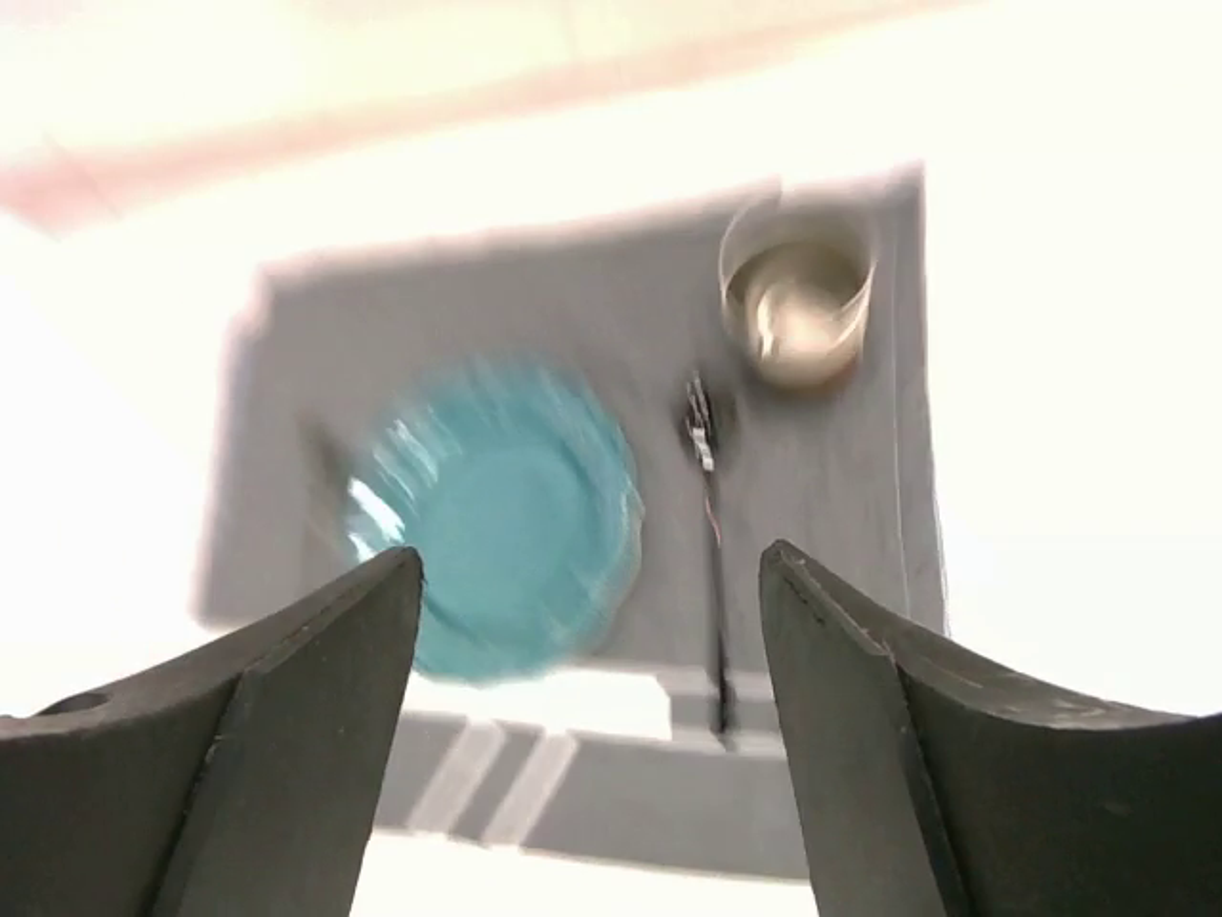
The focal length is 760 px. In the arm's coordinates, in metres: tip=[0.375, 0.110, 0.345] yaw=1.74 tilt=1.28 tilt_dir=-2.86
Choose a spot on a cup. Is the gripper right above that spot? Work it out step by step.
Cup: at (795, 297)
Going straight down, the gripper lands at: (801, 695)
Error right in the image: about 0.026 m
Error up in the image: about 0.218 m
Image right, in the arm's axes = (cos(yaw), sin(yaw)) = (cos(1.74), sin(1.74)) = (-0.168, 0.986)
Image up, in the arm's axes = (-sin(yaw), cos(yaw)) = (-0.986, -0.168)
Move = error right * image right + error up * image up = 0.026 * (-0.168, 0.986) + 0.218 * (-0.986, -0.168) = (-0.219, -0.011) m
New position = tip + move = (0.375, 0.110) + (-0.219, -0.011) = (0.156, 0.099) m
Length of the move = sqrt((-0.219)^2 + (-0.011)^2) = 0.219 m
Lined up (within 0.02 m)? 0.219 >= 0.02, so no
